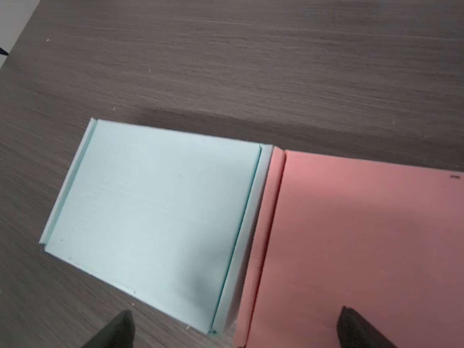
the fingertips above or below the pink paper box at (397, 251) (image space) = below
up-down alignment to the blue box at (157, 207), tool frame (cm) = up 1.8
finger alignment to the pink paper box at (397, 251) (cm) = right 7.2 / up 2.3
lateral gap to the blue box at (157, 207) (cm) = left 5.1
